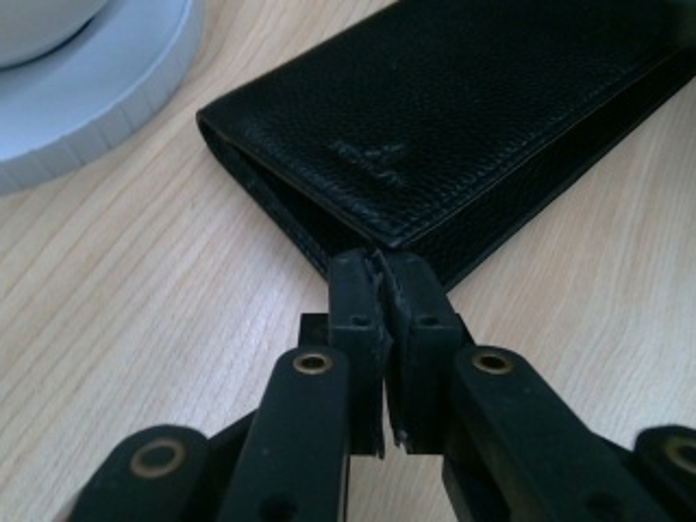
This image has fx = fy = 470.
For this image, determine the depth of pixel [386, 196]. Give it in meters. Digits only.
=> 0.105
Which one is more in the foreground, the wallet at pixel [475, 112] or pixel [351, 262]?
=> pixel [351, 262]
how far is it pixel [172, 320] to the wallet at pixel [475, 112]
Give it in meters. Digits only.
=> 0.105
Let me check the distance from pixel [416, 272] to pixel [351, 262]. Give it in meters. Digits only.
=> 0.013
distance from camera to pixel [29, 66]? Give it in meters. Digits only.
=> 0.153
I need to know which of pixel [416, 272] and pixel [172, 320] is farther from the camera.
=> pixel [172, 320]
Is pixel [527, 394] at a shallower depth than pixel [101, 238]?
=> yep
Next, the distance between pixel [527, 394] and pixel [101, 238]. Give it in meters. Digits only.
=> 0.133
